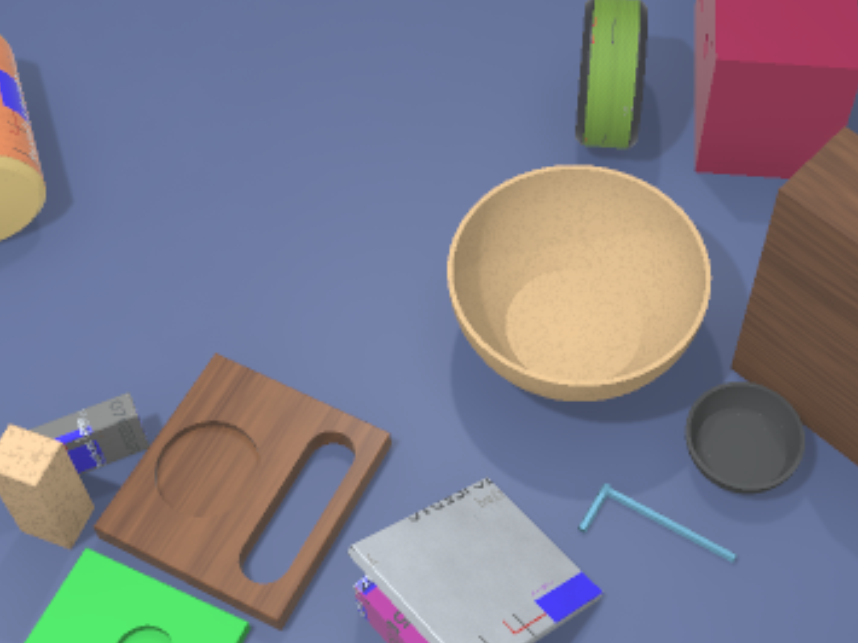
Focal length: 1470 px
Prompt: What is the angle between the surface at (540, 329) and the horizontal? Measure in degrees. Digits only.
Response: 0

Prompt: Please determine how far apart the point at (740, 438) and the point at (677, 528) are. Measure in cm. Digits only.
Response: 6

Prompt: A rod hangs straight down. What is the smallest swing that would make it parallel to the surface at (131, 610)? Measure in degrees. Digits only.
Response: 90

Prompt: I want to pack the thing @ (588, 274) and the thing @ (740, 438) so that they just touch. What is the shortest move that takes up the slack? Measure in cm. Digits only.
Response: 2

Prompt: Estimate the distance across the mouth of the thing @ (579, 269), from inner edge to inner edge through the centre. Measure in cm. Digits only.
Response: 13

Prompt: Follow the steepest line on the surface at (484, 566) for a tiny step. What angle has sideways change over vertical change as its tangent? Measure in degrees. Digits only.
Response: 59

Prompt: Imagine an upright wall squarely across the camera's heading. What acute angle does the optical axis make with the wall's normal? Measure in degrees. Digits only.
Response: 59

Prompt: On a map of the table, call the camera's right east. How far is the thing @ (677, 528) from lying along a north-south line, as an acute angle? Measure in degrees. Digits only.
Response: 55

